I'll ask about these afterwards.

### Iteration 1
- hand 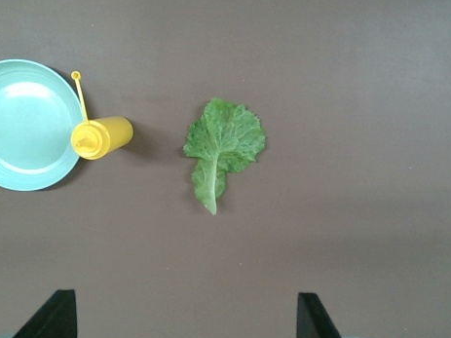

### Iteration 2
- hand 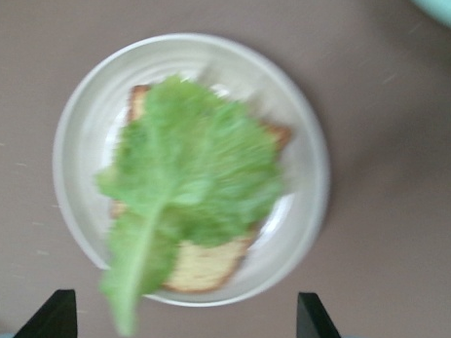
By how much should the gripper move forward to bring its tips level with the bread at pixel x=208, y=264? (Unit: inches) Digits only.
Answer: 4.2
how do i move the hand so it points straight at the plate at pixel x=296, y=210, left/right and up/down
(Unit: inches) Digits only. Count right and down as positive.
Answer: [2.7, -0.5]
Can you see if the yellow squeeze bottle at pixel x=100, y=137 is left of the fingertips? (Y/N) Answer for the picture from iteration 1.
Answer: Y
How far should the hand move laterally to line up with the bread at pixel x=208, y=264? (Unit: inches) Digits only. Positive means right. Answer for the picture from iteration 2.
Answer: 0.3
